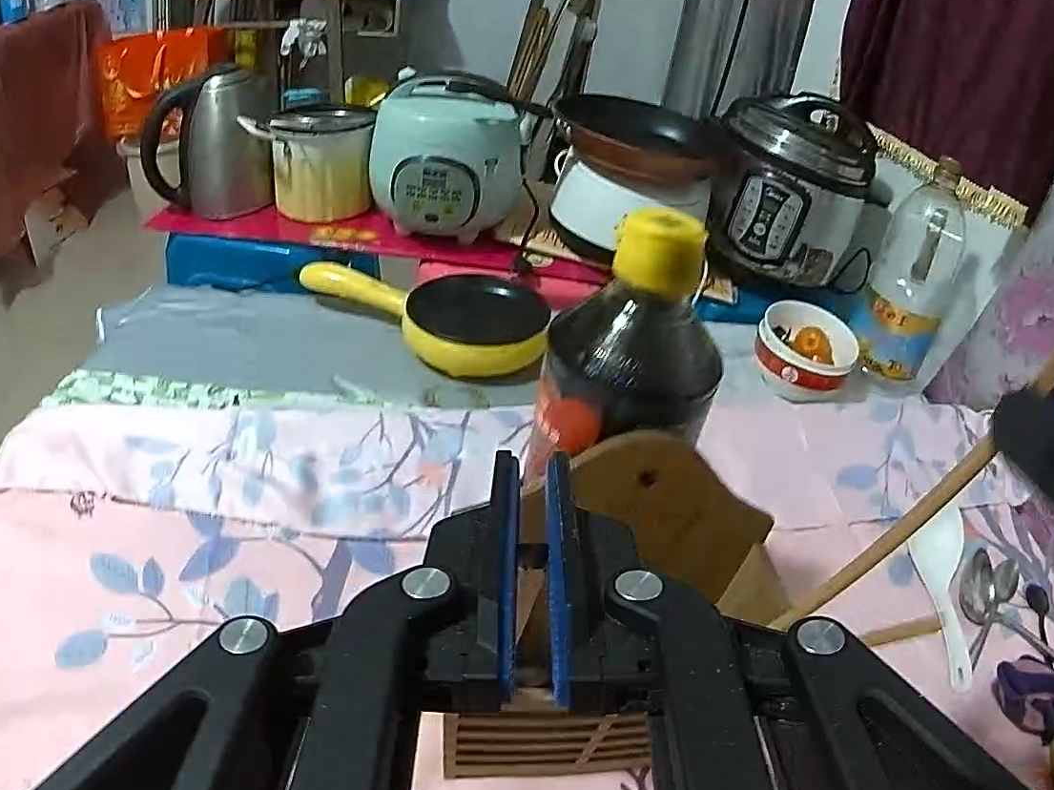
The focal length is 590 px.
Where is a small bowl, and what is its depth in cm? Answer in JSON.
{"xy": [792, 372], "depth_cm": 56.6}
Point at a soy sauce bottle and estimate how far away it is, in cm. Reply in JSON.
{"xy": [632, 359], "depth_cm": 22.0}
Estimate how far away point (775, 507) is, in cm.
44.3
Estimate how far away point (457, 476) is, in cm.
43.4
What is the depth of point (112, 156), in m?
1.61
